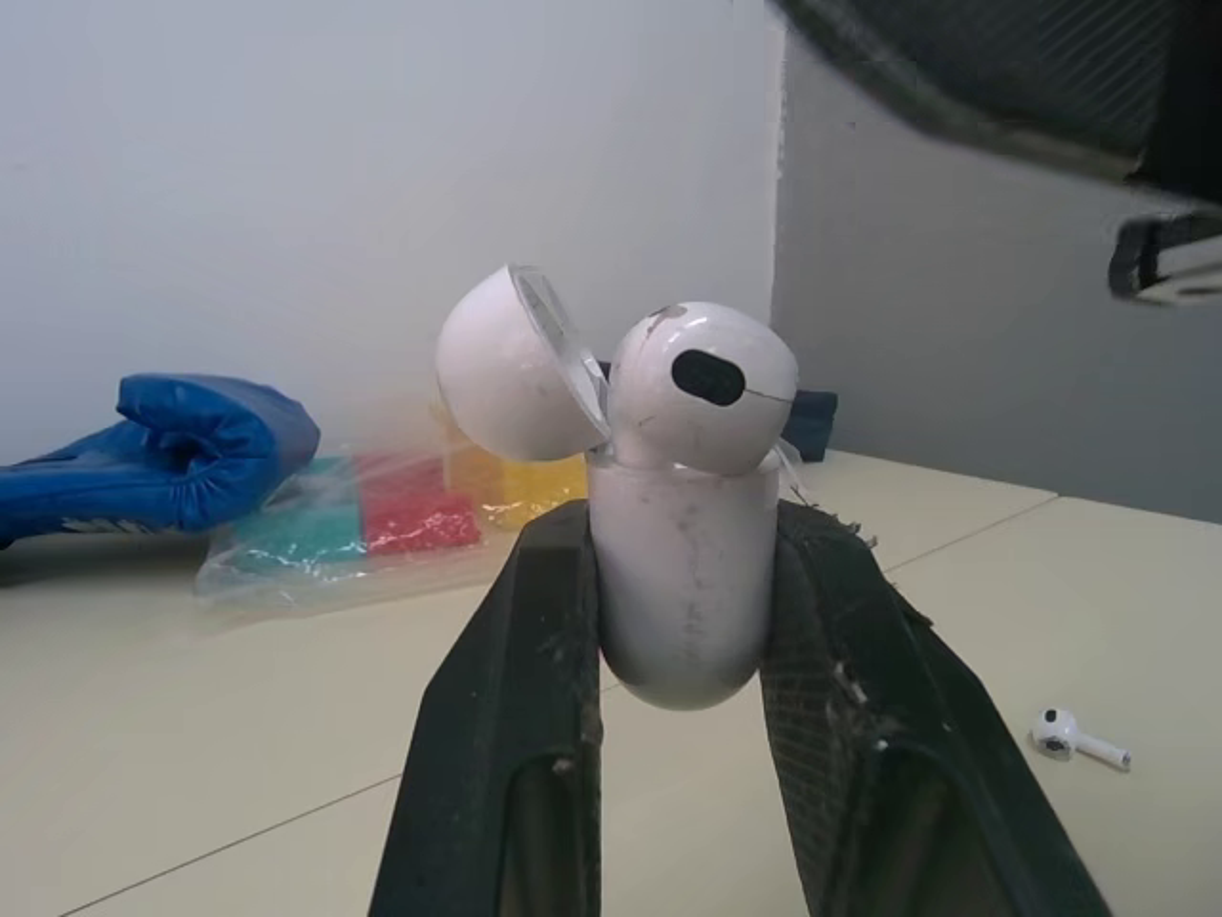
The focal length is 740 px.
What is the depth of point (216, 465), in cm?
46.1
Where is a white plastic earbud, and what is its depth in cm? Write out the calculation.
Location: (701, 392)
Endpoints: (611, 380), (794, 395)
Size in the image = sqrt((794 - 611)^2 + (395 - 380)^2) = 184 px
Physical size ≈ 1.8 cm
Depth = focal length * physical size / size in the image = 740 * 1.8 / 184 = 7.2 cm
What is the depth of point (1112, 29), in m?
0.08
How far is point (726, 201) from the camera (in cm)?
91.2
